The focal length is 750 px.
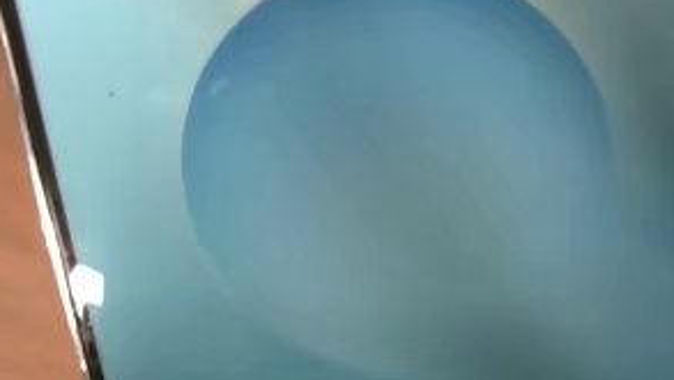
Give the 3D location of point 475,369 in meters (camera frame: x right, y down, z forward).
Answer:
(0.015, 0.019, 0.077)

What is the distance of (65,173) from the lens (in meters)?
0.076

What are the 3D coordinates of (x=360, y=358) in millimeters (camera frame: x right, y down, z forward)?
(3, 18, 78)

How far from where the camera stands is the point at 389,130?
70mm

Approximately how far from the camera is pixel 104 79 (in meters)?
0.072

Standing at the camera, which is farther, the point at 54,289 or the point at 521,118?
the point at 54,289

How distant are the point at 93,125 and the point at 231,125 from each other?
0.013 metres

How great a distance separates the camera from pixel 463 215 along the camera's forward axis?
0.072m

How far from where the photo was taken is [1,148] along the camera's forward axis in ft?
0.276

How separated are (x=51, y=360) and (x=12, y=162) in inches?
1.00

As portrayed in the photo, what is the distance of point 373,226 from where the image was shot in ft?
0.241

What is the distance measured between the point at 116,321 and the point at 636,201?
0.055m

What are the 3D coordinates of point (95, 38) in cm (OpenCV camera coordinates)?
(-2.2, -1.4, 7.1)

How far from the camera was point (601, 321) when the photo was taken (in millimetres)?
75

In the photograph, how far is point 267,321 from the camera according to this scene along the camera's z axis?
7.8 centimetres

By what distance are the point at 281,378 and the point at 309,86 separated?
0.103ft

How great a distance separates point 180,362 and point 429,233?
30mm

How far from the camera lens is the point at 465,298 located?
75 mm

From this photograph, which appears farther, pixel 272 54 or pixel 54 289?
pixel 54 289
